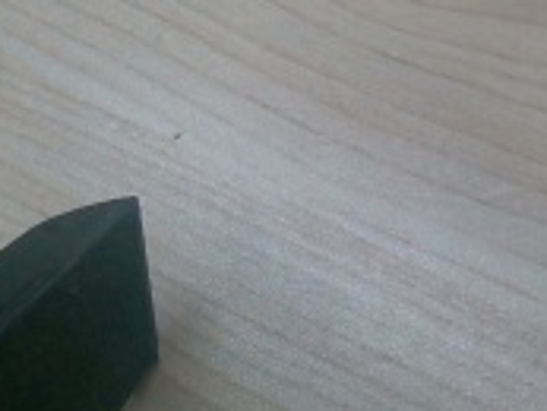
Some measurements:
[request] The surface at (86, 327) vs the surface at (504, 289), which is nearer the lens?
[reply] The surface at (86, 327).
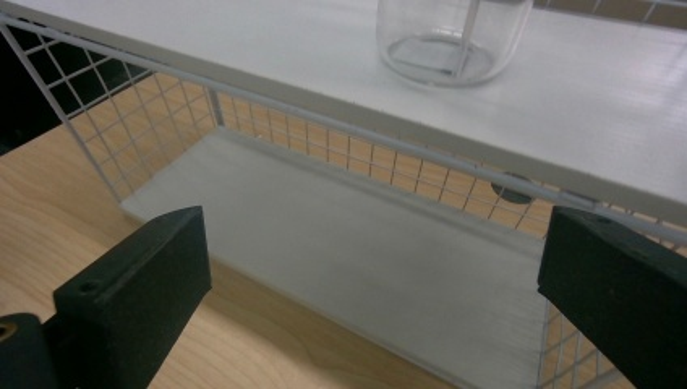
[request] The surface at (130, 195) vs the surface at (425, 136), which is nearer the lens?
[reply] The surface at (425, 136).
